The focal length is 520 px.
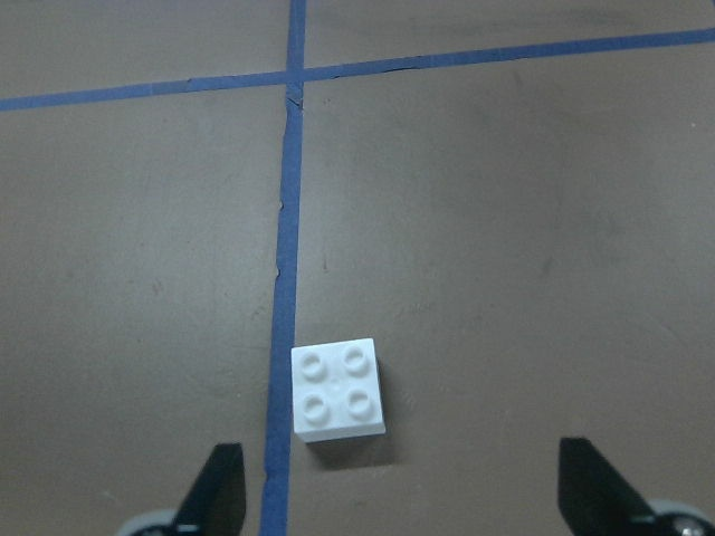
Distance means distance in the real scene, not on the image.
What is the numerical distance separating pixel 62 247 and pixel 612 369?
25.5 cm

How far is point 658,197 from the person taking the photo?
0.233 m

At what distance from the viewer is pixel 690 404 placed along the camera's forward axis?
0.192 m

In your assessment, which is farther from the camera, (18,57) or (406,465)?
(18,57)

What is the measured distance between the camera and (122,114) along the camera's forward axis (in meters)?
0.293

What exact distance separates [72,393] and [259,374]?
81mm

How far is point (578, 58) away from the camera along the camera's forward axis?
0.276 metres

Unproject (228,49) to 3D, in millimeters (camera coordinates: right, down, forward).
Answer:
(-78, -130, 309)

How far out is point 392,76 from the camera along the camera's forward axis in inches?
11.20

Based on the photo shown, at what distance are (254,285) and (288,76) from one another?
130 millimetres

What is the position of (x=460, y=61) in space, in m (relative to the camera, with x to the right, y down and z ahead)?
(0.055, -0.113, 0.284)

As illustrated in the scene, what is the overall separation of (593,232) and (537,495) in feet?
0.371

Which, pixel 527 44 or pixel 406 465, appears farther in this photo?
pixel 527 44

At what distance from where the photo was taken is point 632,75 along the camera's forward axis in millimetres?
267

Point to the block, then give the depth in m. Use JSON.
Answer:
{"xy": [336, 391], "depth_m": 0.189}

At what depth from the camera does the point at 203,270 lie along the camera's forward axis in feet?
0.789

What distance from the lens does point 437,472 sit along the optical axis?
0.191 metres
